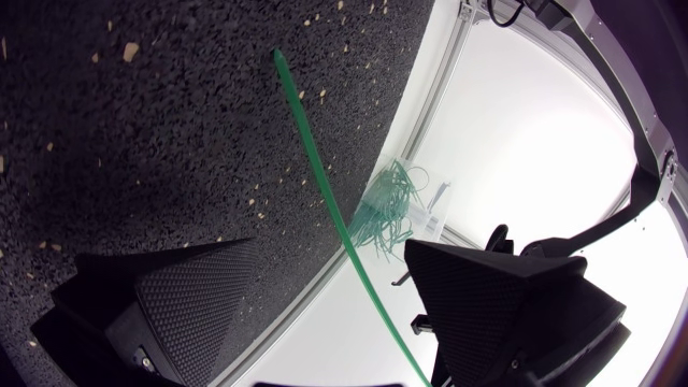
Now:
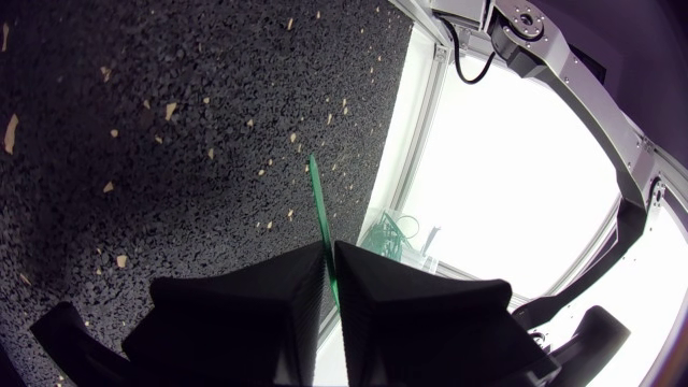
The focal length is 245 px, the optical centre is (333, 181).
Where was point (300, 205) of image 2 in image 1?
[330, 92]
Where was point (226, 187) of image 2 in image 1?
[268, 19]
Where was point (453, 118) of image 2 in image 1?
[471, 78]
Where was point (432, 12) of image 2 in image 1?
out of view
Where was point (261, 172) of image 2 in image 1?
[304, 24]
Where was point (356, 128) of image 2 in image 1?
[389, 37]
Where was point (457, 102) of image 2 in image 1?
[477, 63]
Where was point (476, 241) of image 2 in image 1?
[482, 207]
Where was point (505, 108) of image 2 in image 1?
[524, 76]
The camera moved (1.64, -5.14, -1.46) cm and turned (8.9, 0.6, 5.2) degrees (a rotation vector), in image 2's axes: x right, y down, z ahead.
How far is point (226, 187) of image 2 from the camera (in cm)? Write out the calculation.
Match in image 1: (268, 19)
Lens distortion: too large to triangulate
Depth by eye ≈ 10.2 cm
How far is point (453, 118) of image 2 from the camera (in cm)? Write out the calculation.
Match in image 1: (471, 78)
Lens distortion: too large to triangulate
Depth by eye ≈ 61.1 cm
